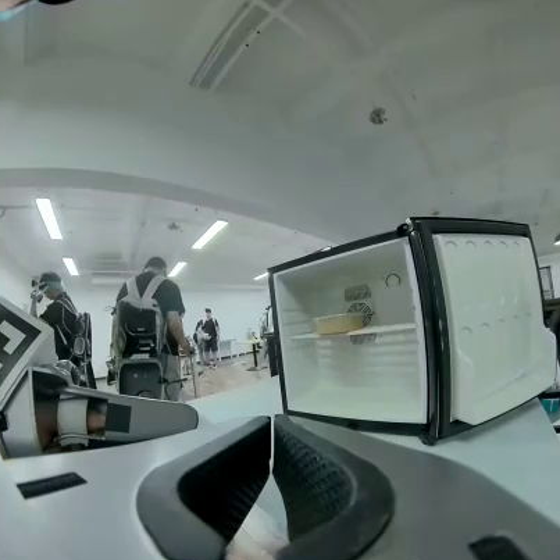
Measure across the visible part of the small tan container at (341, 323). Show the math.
Actual span ≈ 12.7 cm
Edge pixels: (316, 326), (362, 322)
Span in pixels = √((362 - 316)² + (326 - 322)²) = 46 px
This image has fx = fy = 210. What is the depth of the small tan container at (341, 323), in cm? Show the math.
Depth = focal length × actual span / span in pixels = 210 × 12.7 / 46 = 58.0 cm
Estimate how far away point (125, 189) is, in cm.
121.2
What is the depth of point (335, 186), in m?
2.399
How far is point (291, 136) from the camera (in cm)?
196.4
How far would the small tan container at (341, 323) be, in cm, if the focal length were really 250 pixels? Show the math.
Depth = focal length × actual span / span in pixels = 250 × 12.7 / 46 = 69.0 cm
